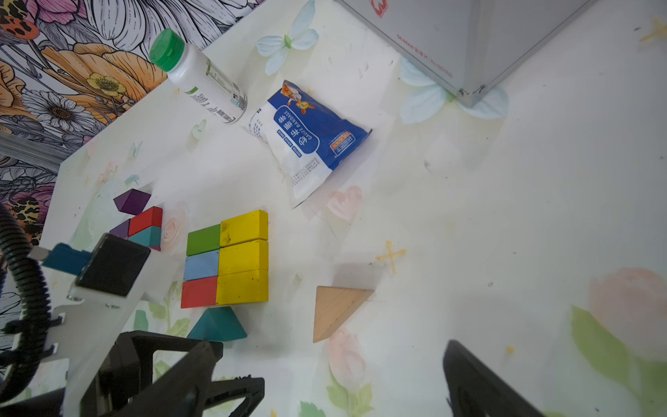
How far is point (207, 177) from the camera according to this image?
344mm

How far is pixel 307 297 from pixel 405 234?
0.358 ft

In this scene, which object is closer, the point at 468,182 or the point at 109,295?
the point at 109,295

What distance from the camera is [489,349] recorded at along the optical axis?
0.159 m

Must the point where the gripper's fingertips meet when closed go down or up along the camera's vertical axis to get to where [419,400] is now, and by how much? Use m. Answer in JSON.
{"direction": "down", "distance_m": 0.073}

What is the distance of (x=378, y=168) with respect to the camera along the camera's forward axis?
225mm

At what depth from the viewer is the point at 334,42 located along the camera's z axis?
11.37 inches

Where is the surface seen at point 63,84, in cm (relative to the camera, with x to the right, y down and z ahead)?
(-58.0, -27.4, 51.3)

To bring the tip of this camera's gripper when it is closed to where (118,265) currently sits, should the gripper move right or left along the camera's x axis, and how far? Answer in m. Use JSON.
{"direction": "left", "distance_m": 0.132}

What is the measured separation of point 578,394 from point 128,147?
2.314 ft

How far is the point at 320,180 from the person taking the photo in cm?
22.5

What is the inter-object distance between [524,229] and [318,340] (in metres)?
0.170

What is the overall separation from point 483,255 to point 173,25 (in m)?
0.601

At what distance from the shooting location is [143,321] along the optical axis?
13.17 inches

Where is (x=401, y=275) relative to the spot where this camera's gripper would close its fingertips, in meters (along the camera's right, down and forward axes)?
(0.061, -0.006, 0.099)

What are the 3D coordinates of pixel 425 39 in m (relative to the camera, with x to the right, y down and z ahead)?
(0.080, -0.137, 0.191)

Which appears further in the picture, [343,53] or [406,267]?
[343,53]

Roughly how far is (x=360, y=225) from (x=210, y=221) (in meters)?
0.214

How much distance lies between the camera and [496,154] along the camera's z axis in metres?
0.183

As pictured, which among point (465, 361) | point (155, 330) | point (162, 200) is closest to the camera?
point (465, 361)

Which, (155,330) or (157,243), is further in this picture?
(157,243)

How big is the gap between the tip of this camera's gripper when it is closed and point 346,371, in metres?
0.124

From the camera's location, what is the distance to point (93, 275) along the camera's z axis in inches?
5.45

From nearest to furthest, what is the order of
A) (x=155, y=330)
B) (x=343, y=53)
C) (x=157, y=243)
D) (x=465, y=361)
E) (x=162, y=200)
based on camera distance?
1. (x=465, y=361)
2. (x=343, y=53)
3. (x=155, y=330)
4. (x=157, y=243)
5. (x=162, y=200)

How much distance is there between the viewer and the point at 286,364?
0.222m

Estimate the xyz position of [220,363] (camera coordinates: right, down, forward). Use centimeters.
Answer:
(-11.8, 15.0, 25.7)

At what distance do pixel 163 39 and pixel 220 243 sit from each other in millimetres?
219
